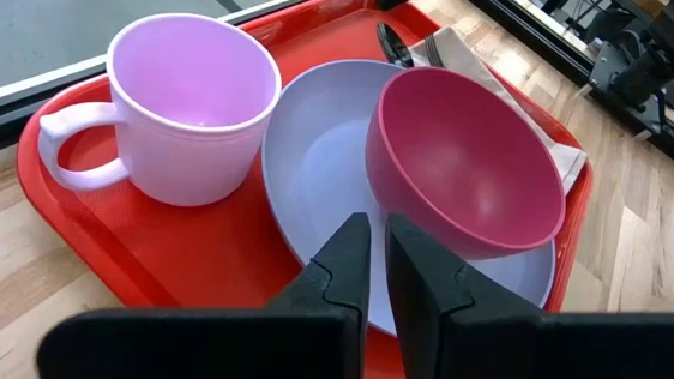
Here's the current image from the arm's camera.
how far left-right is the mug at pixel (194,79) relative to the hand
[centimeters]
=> 10.9cm to the left.
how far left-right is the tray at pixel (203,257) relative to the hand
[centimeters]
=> 9.9cm to the left.
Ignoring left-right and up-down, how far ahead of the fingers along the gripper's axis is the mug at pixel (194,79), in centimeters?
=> ~15.9cm.
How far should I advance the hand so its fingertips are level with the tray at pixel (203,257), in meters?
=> ~0.112m.
